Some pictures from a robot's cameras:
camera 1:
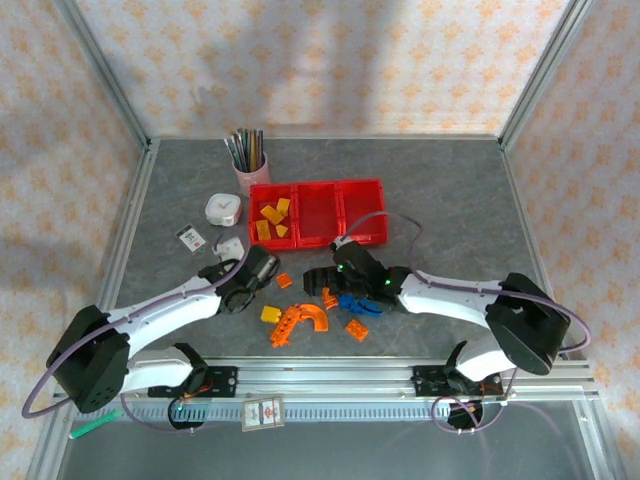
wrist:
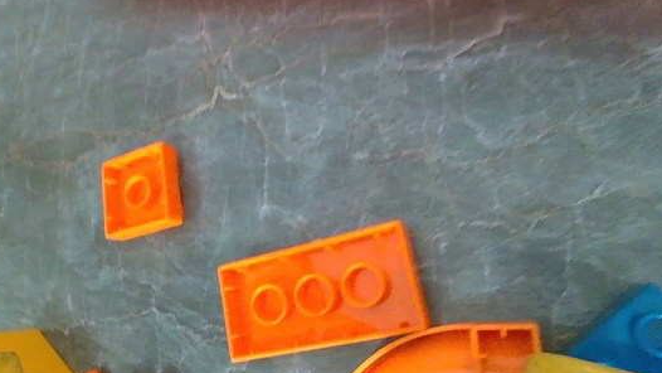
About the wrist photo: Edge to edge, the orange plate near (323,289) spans 3.2 cm.
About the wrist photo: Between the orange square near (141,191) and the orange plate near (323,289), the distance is 8.7 cm.
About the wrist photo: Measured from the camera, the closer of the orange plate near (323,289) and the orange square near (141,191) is the orange plate.
